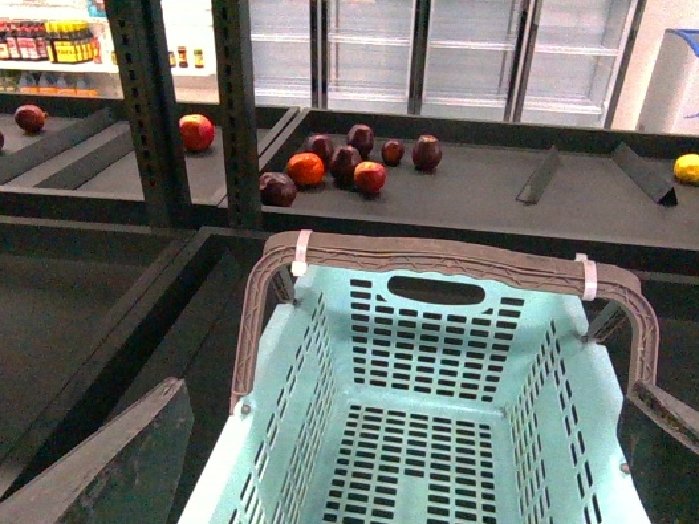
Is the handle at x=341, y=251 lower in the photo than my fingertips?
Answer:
no
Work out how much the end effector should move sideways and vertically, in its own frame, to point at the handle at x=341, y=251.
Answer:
left by 17 mm, then down by 103 mm
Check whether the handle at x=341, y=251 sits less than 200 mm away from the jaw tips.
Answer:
no
